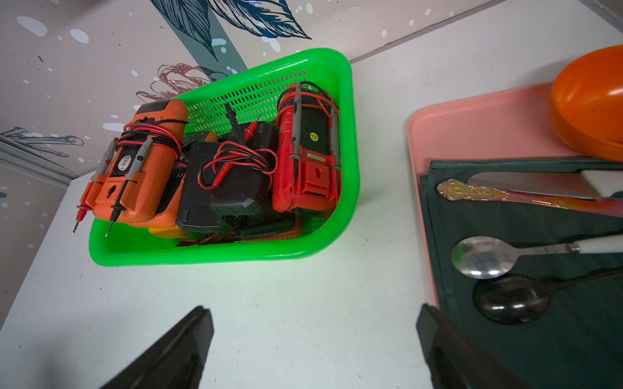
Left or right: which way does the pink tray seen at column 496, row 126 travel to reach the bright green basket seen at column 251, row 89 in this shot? left
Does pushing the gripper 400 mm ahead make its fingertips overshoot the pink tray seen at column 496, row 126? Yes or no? yes
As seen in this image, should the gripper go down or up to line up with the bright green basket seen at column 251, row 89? up
